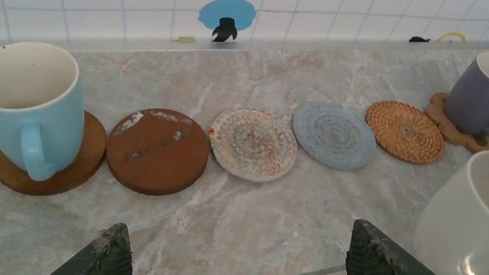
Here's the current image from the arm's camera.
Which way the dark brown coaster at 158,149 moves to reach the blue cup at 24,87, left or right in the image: left.
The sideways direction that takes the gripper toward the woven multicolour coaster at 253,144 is right.
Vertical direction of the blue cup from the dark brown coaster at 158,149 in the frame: up
